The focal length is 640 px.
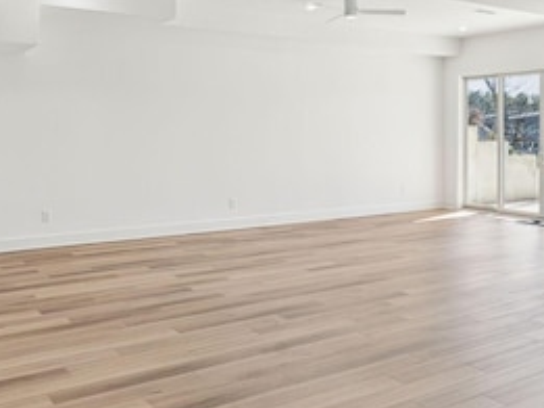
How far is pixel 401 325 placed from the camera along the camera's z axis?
4.25 meters

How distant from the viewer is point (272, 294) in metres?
5.25

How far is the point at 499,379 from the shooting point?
3.26m

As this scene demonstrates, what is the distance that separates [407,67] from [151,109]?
4.25 meters

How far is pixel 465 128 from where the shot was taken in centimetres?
1013

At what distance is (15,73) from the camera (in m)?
7.34

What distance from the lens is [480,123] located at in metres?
9.95

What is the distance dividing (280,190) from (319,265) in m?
2.90

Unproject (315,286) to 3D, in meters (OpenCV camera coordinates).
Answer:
(0.40, 0.68, 5.45)

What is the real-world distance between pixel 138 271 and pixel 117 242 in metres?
1.72

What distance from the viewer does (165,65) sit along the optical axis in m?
8.12

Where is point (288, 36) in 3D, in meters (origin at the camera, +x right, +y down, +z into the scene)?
(0.24, -2.24, 8.39)

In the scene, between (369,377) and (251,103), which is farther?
(251,103)

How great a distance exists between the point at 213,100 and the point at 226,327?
182 inches

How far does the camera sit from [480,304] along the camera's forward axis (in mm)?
4659

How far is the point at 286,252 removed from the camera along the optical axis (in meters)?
6.99

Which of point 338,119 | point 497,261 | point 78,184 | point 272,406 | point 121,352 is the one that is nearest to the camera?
point 272,406

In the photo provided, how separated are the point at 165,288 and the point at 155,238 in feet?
8.49

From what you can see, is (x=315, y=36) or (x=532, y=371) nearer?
(x=532, y=371)

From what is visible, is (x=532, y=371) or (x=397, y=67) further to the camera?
(x=397, y=67)

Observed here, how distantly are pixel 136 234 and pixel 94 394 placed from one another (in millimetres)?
4739

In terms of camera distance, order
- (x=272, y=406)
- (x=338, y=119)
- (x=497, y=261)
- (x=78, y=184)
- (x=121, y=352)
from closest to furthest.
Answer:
1. (x=272, y=406)
2. (x=121, y=352)
3. (x=497, y=261)
4. (x=78, y=184)
5. (x=338, y=119)

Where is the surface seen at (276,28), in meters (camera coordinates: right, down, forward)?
(0.08, -2.30, 8.21)
